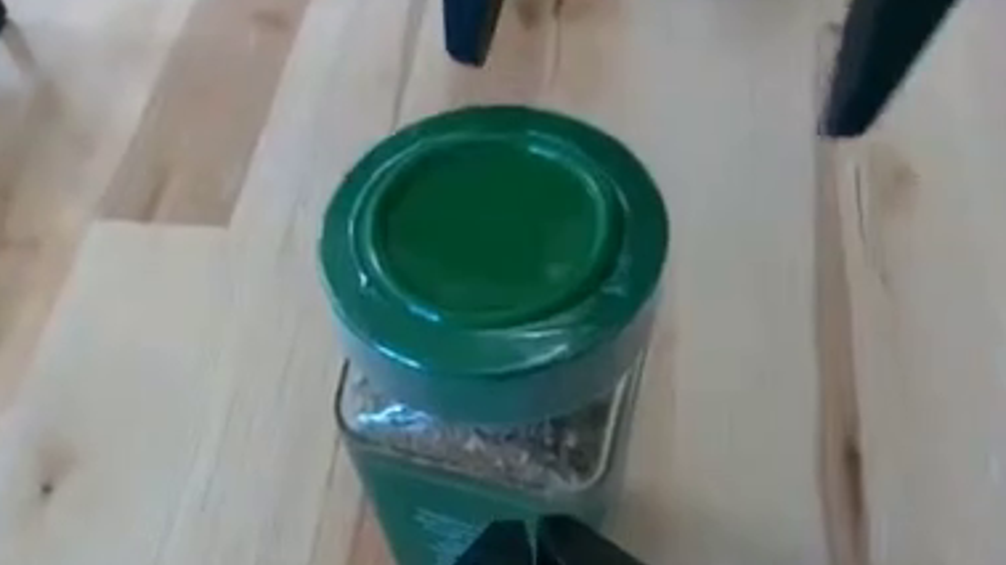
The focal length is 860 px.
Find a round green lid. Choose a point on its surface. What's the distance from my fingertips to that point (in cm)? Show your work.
Where the fingertips would meet: pixel (523, 557), depth: about 11.0 cm
Round green lid: pixel (495, 242), depth: about 10.7 cm
Forward = object depth - fingertip depth = 10.7 - 11.0 = -0.3 cm
Right of the fingertips: about -0.4 cm
Down from the fingertips: about -3.9 cm
Total distance = sqrt(forward^2 + right^2 + down^2) = sqrt((-0.3)^2 + (-0.4)^2 + (-3.9)^2) = 3.9 cm
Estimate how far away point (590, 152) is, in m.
0.113
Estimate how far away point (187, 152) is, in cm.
27.4
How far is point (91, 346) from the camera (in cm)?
23.8
